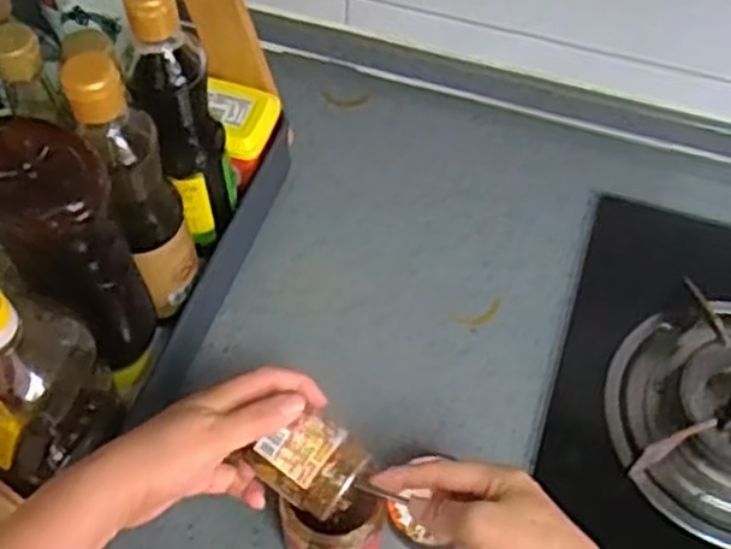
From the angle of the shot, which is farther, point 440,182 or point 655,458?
point 440,182

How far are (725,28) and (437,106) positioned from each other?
0.257 metres

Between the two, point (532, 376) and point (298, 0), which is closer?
point (532, 376)

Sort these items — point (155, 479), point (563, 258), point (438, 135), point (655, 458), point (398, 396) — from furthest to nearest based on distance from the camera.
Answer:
point (438, 135)
point (563, 258)
point (398, 396)
point (655, 458)
point (155, 479)

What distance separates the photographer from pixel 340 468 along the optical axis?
503mm

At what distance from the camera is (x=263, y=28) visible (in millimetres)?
837

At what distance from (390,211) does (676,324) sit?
0.257 m

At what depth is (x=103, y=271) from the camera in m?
0.528

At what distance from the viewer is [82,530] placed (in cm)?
42.5

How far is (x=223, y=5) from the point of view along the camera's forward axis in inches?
26.99

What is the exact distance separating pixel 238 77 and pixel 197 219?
143 mm

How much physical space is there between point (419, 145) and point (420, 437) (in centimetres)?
29.4

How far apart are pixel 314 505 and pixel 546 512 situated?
0.432 ft

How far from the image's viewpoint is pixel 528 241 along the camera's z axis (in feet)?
2.501

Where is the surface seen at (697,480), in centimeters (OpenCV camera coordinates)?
(24.4, 15.2, 64.0)

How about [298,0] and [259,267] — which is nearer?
[259,267]

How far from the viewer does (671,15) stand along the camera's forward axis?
2.489 feet

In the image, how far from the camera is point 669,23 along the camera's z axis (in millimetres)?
762

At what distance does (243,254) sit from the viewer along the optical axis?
2.330 ft

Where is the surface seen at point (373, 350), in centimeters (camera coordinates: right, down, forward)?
(0.6, 6.2, 69.6)

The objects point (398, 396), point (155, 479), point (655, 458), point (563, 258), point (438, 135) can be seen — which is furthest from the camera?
point (438, 135)

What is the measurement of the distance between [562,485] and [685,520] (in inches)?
3.75

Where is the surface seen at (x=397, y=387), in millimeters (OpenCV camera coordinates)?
(25, 89, 682)
